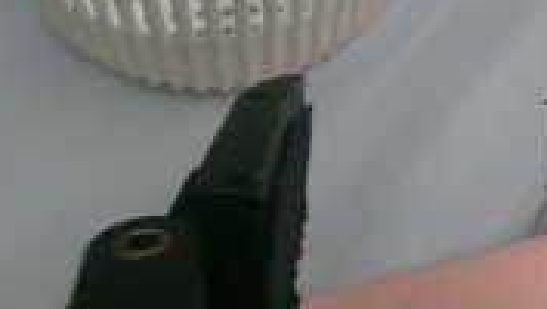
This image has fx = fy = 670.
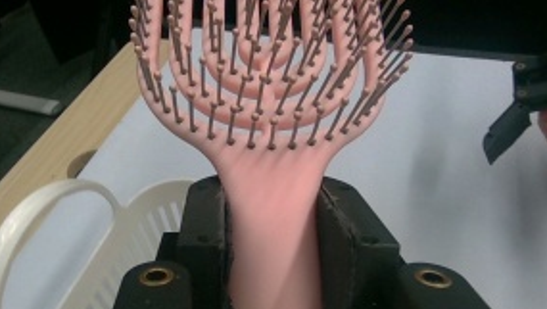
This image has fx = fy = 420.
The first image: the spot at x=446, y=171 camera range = 20.6 cm
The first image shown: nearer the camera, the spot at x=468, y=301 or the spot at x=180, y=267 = the spot at x=180, y=267
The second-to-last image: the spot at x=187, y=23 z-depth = 18.3 cm
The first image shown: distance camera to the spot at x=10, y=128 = 21.9 cm
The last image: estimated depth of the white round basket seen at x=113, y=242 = 22.0 cm
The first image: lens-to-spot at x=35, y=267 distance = 19.6 cm
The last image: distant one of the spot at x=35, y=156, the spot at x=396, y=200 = the spot at x=35, y=156
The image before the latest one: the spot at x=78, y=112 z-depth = 22.1 cm
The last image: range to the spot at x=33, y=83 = 160.7 cm
